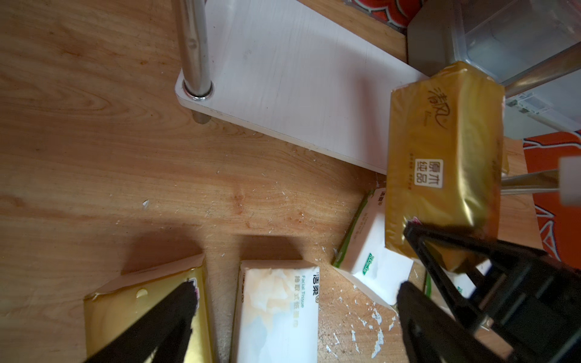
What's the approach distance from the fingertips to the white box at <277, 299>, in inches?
2.9 in.

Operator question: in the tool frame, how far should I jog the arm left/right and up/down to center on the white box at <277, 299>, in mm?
Left 17 mm; down 119 mm.

